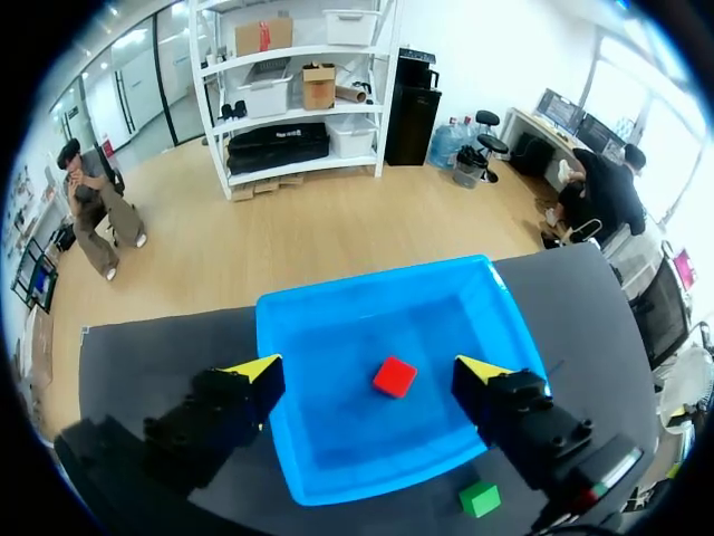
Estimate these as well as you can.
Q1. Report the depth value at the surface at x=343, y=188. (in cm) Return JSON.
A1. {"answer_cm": 151.0}

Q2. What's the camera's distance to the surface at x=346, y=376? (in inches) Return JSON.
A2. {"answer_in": 8.3}

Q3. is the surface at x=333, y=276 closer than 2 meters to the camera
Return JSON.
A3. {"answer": true}

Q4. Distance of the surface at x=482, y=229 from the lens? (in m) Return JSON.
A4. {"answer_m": 1.432}

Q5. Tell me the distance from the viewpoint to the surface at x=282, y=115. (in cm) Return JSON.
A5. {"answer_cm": 102.7}

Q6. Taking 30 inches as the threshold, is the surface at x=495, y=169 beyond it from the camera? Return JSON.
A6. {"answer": true}

